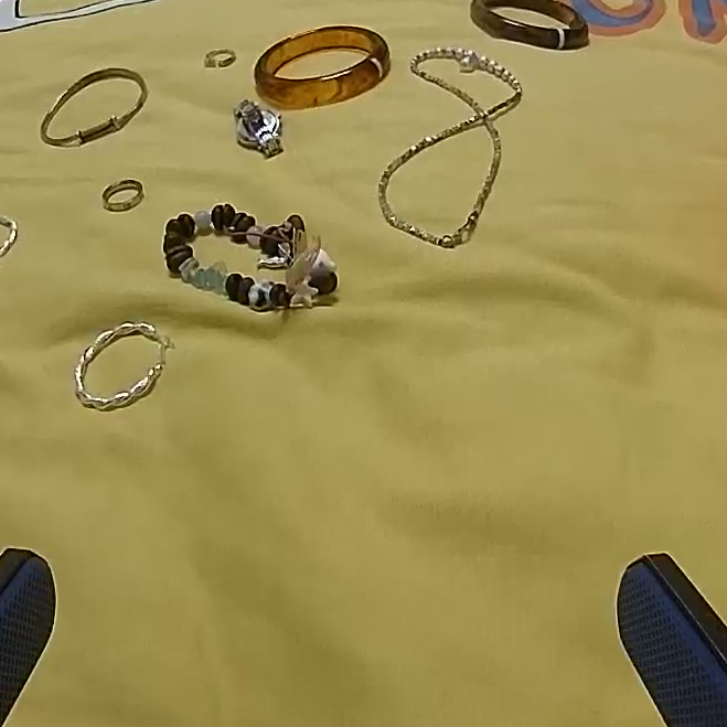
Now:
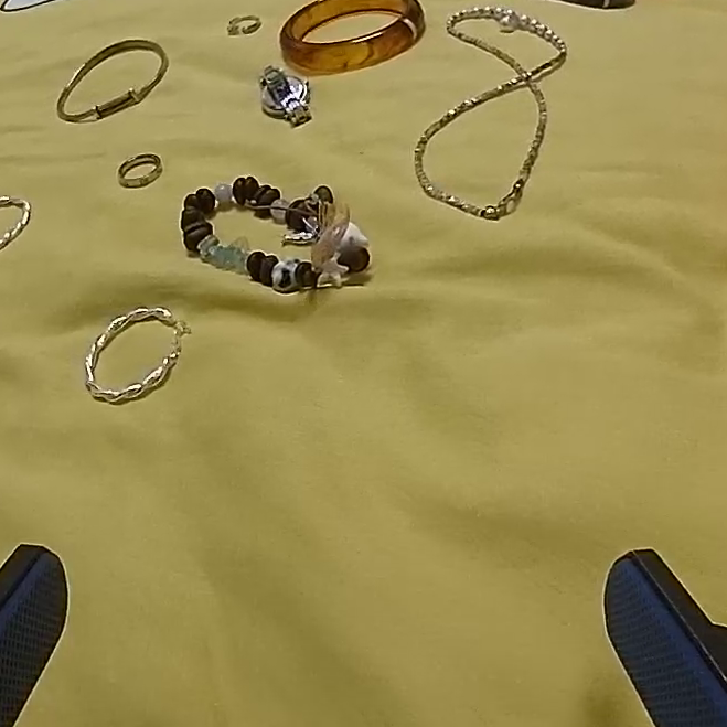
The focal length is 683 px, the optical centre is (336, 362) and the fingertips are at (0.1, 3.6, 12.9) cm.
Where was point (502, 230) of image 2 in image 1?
[459, 257]
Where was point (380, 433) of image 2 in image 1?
[350, 439]
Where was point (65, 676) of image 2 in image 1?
[67, 665]
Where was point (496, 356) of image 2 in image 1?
[455, 373]
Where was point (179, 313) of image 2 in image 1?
[162, 329]
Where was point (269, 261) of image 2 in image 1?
[245, 282]
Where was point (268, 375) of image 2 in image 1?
[248, 389]
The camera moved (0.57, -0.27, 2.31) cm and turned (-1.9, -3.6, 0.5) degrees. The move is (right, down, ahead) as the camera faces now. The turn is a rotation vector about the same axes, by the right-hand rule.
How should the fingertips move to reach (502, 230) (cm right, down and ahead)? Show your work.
Same point in image 1: (459, 257)
Lens distortion: small
Corrected for the turn = (459, 257) rotated by (1.9, 3.6, -0.5) degrees = (504, 231)
Disparity in x = 504 - 502 = 2 px, too small to triangulate
Depth: about 22.3 cm
Right of the camera: about 5.6 cm
Down from the camera: about -4.5 cm
From the fingertips = (right, down, depth) - fingertips = (5.6, -4.5, 22.3) - (0.1, 3.6, 12.9) = (5.5, -8.1, 9.4) cm
If I closed now, would that point be between the fingertips? no
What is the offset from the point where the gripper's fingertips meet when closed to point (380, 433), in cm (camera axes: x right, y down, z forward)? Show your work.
Same point in image 1: (350, 439)
Lens distortion: small
Corrected for the turn = (350, 439) rotated by (1.9, 3.6, -0.5) degrees = (394, 416)
Disparity in y = 416 - 433 = -17 px
Pixels from centre = 416 - 362 = 54 px
Depth = (focal length * move down - pixels from centre * move ahead) / disparity = (683 * (-0.27) - 54 * 2.31) / (-17) = (-184.41 - 124.74) / (-17) = -309.15 / (-17) = 18.2 cm
Right of the camera = (x - centre x) * depth / focal length = (380 - 336) * 18.2 / 683 = 1.2 cm
Down from the camera = (y - centre y) * depth / focal length = (433 - 362) * 18.2 / 683 = 1.9 cm
From the fingertips = (right, down, depth) - fingertips = (1.2, 1.9, 18.2) - (0.1, 3.6, 12.9) = (1.1, -1.7, 5.3) cm
If I closed now, would that point be between the fingertips? no
